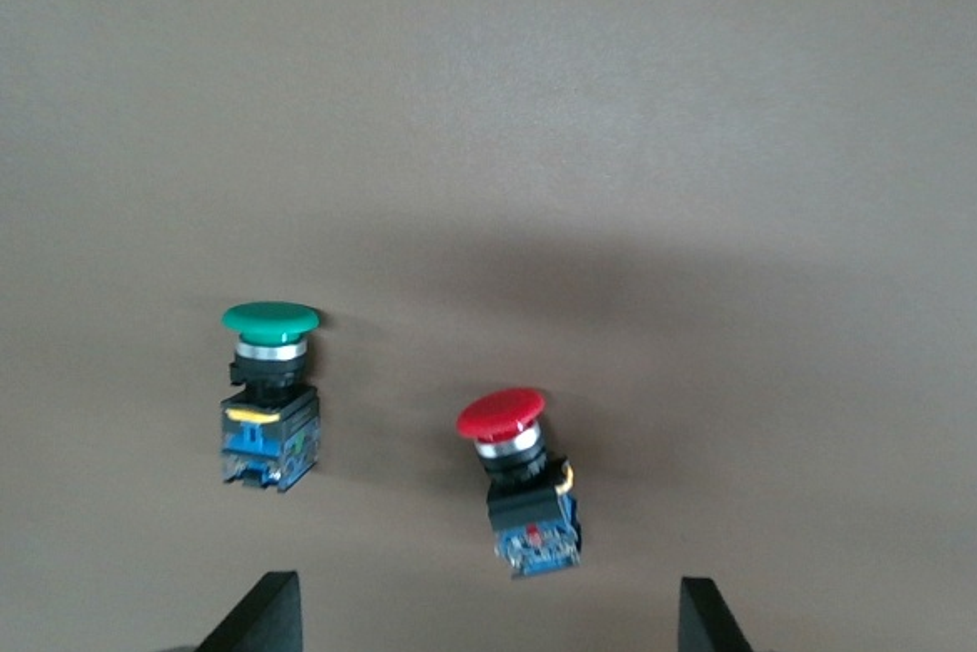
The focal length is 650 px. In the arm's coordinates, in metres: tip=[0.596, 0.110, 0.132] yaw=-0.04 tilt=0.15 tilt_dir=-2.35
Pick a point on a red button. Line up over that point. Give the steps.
Red button: at (503, 413)
Where the gripper would land: (536, 441)
Offset right in the picture ≈ -0.013 m
Offset up in the picture ≈ 0.013 m
Picture right, in the arm's axes = (cos(yaw), sin(yaw)) = (cos(-0.04), sin(-0.04)) = (0.999, -0.040)
Picture up, in the arm's axes = (-sin(yaw), cos(yaw)) = (0.040, 0.999)
Move = offset right × picture right + offset up × picture up = -0.013 × (0.999, -0.040) + 0.013 × (0.040, 0.999) = (-0.012, 0.014) m
New position = tip + move = (0.596, 0.110) + (-0.012, 0.014) = (0.584, 0.124) m
Distance to move = √((-0.012)² + 0.014²) = 0.018 m
Already lined up (within 0.02 m)? 0.018 < 0.02, so yes
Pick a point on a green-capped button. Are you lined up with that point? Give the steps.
Green-capped button: at (261, 321)
Where the gripper would land: (536, 441)
Offset right in the picture ≈ -0.110 m
Offset up in the picture ≈ 0.053 m
Picture right, in the arm's axes = (cos(yaw), sin(yaw)) = (cos(-0.04), sin(-0.04)) = (0.999, -0.040)
Picture up, in the arm's axes = (-sin(yaw), cos(yaw)) = (0.040, 0.999)
Move = offset right × picture right + offset up × picture up = -0.110 × (0.999, -0.040) + 0.053 × (0.040, 0.999) = (-0.108, 0.057) m
New position = tip + move = (0.596, 0.110) + (-0.108, 0.057) = (0.488, 0.167) m
Distance to move = √((-0.108)² + 0.057²) = 0.122 m
Lined up (within 0.02 m)? 0.122 ≥ 0.02, so no
